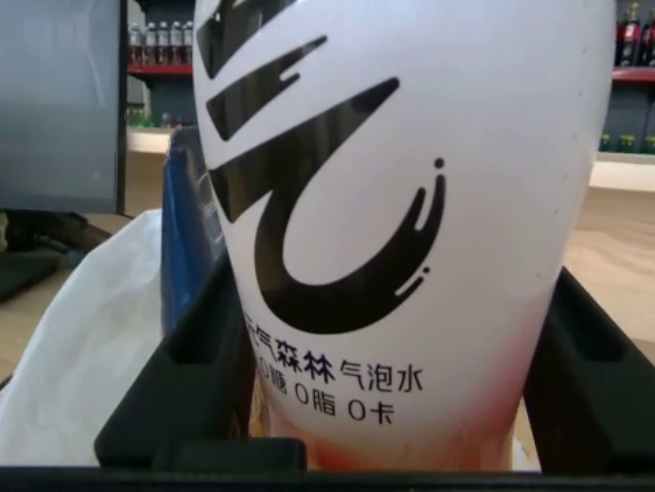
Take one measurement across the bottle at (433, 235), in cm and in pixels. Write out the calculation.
True size ≈ 5.6 cm
Edge pixels: (224, 235), (568, 235)
Apparent size = 568 − 224 = 344 px
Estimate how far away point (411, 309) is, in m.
0.067
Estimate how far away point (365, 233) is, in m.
0.062
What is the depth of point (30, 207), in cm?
42.9
